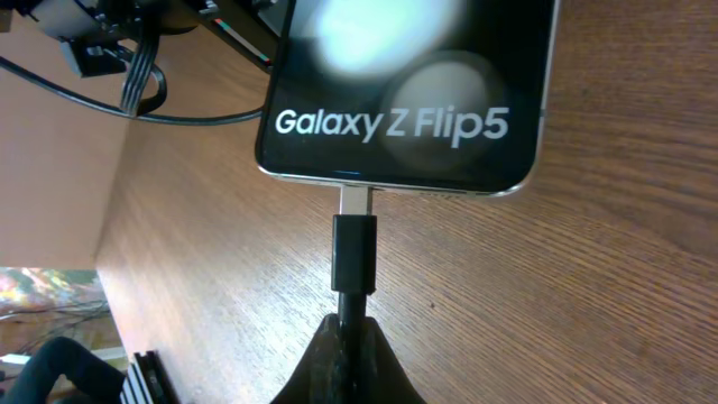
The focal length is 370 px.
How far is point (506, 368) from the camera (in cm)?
16.2
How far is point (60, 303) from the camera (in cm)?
175.5
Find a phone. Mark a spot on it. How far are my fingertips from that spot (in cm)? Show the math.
Where the fingertips would meet: at (355, 334), depth ≈ 9.5 cm
Phone: at (405, 108), depth ≈ 8.7 cm
Ahead = object depth − fingertip depth = 8.7 − 9.5 = -0.8 cm
Right of the fingertips ≈ 1.2 cm
Down from the fingertips ≈ -5.7 cm
Distance = √(ahead² + right² + down²) = √((-0.8)² + 1.2² + (-5.7)²) = 5.9 cm
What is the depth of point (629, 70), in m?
0.147
